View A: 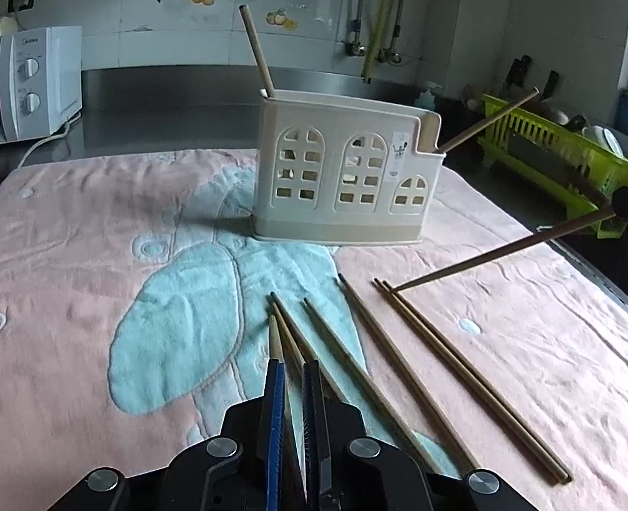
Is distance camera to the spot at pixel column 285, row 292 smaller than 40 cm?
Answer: yep
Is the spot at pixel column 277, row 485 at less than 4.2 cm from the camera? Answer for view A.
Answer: nope
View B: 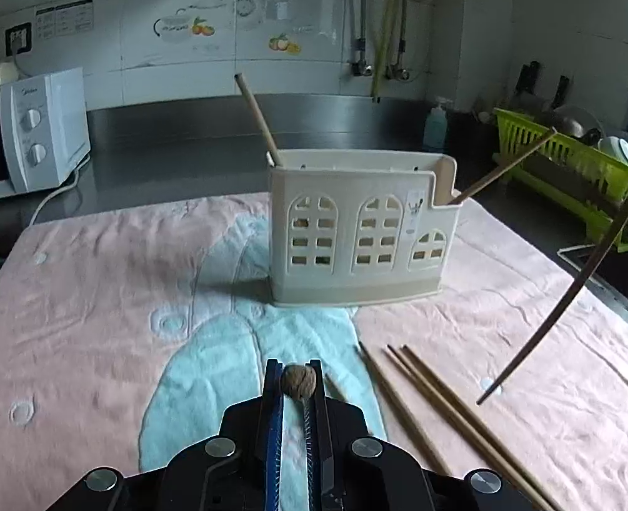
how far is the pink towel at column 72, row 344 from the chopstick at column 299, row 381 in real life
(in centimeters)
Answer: 29.9 cm
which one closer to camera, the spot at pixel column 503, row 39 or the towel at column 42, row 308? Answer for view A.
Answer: the towel at column 42, row 308
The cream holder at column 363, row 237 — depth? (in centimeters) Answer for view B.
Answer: 35.6 cm
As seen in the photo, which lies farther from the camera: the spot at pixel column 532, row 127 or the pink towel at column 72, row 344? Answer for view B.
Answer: the spot at pixel column 532, row 127
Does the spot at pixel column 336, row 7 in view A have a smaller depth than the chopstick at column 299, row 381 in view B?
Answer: nope
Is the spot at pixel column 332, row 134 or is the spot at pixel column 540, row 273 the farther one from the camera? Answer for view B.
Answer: the spot at pixel column 332, row 134
